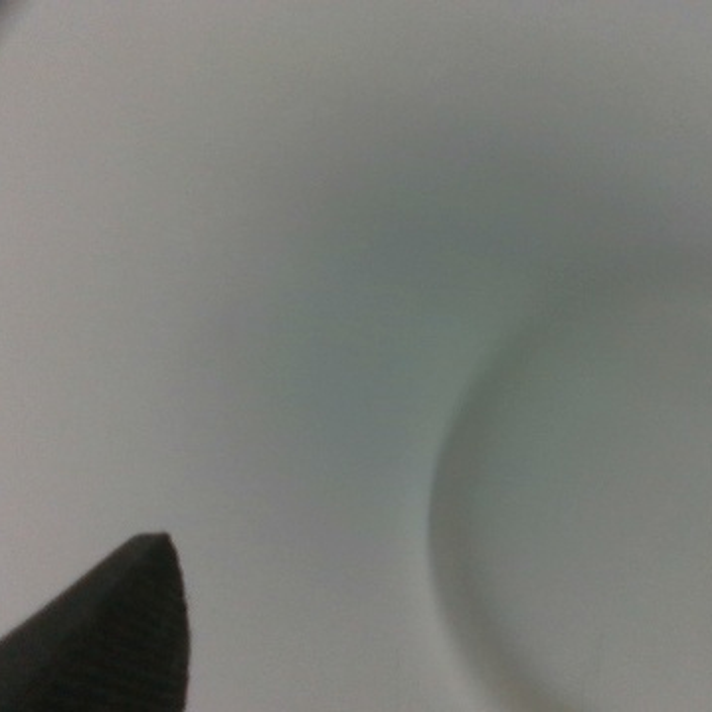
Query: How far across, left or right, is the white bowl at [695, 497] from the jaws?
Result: right by 3.6 inches
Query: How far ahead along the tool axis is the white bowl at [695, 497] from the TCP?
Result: 7.4 inches
